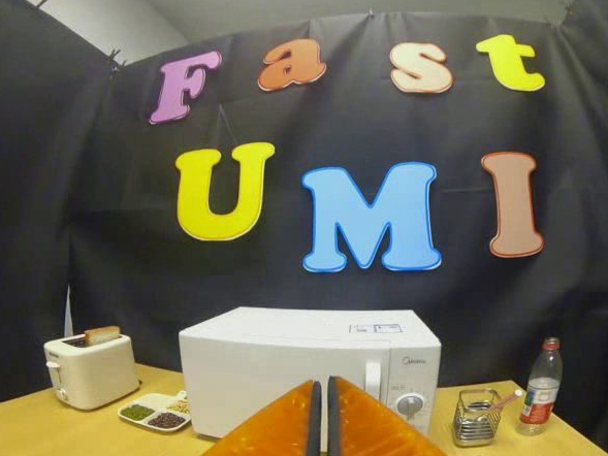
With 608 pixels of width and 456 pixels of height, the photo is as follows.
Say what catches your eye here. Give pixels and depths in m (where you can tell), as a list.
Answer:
- red cap [551,344]: 0.412 m
- white microwave [300,363]: 0.440 m
- small wire basket [477,417]
- cream toaster [91,368]: 0.547 m

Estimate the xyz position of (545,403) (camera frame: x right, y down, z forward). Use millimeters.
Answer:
(396, 328, 375)

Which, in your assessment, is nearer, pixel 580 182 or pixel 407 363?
pixel 407 363

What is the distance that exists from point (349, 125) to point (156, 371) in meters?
0.969

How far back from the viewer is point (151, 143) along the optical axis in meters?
1.020

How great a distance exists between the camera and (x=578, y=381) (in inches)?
21.30

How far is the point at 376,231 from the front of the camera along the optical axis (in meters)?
0.793

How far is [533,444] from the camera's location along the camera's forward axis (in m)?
0.346

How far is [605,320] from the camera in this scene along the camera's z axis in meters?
0.540

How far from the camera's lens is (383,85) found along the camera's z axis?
866 mm

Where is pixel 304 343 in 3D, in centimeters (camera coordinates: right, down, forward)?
(-0.2, 18.5, 45.0)

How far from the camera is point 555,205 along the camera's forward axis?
0.668 m

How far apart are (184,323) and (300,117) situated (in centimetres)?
74.1

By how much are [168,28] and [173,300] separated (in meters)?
2.336

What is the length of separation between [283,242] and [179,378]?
522 mm

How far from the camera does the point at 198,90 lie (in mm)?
1027

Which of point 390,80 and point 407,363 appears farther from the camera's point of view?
point 390,80

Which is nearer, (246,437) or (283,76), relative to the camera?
(246,437)
